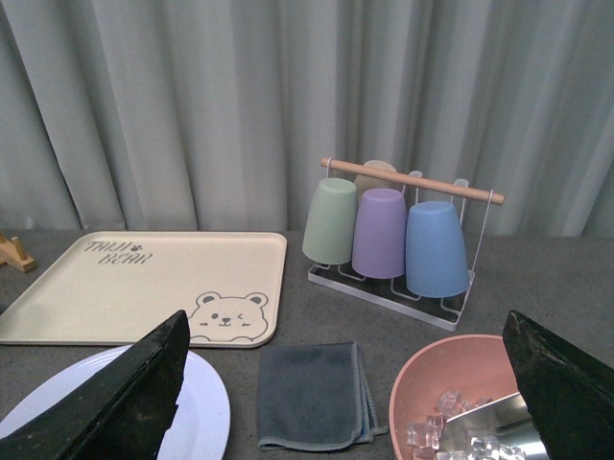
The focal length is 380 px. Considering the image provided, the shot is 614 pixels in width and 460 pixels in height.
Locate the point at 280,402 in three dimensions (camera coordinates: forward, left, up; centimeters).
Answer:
(41.1, 2.9, -18.2)

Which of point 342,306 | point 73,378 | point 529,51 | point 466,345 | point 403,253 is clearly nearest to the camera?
point 466,345

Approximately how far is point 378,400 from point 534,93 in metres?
0.537

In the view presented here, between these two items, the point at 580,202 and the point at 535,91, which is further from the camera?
the point at 580,202

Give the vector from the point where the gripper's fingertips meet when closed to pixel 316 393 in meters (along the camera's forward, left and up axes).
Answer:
(0.318, -0.001, -0.152)

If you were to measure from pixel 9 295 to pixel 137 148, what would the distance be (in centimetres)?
30.4

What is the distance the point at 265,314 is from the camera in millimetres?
537

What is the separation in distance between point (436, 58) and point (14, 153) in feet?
2.443

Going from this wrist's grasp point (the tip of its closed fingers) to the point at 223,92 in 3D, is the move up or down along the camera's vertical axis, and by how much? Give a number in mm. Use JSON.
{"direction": "up", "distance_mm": 249}

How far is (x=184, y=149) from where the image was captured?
677mm

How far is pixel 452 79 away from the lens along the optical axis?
0.619m

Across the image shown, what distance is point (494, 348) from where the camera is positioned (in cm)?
36.5

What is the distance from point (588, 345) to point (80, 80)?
0.836 m

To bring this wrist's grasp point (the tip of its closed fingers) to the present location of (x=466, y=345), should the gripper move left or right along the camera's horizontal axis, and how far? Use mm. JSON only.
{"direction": "right", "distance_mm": 145}

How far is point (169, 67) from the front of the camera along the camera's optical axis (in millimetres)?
601

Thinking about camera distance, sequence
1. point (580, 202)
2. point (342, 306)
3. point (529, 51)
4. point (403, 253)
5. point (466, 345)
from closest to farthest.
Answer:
point (466, 345) < point (403, 253) < point (342, 306) < point (529, 51) < point (580, 202)

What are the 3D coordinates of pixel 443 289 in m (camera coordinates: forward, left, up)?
(0.470, -0.167, -0.068)

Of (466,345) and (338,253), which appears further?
(338,253)

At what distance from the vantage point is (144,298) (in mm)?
576

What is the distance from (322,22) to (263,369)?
498 mm

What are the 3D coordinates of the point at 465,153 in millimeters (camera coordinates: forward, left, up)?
(678, -282, 145)

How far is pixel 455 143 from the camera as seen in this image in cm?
66.2

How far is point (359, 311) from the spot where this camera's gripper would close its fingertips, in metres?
0.457

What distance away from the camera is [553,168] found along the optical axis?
0.691 m

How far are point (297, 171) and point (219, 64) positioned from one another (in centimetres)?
22.4

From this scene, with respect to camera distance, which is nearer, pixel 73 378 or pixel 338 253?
pixel 73 378

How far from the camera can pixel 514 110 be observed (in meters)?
0.643
